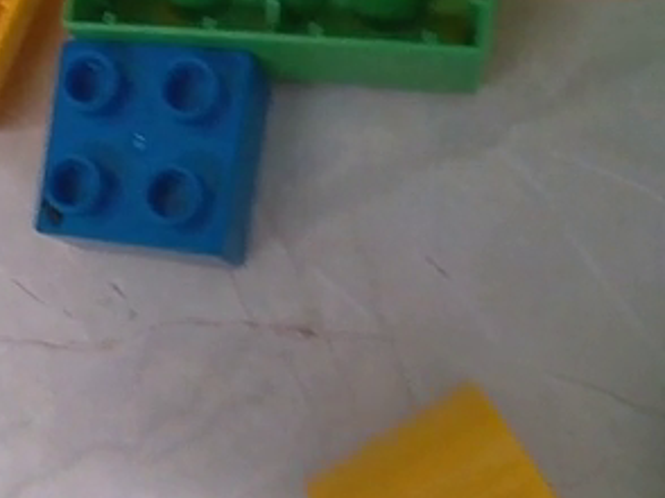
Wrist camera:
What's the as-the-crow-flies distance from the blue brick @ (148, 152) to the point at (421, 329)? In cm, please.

About 5.3 cm apart.

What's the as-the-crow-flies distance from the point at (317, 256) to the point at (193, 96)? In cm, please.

About 3.5 cm apart.

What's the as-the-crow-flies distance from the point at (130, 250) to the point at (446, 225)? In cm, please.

About 5.2 cm apart.

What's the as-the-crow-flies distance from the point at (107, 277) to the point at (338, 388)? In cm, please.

About 4.6 cm apart.

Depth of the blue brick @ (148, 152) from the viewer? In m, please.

Roughly 0.139 m.

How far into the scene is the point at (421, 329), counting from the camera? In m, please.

Approximately 0.151 m.

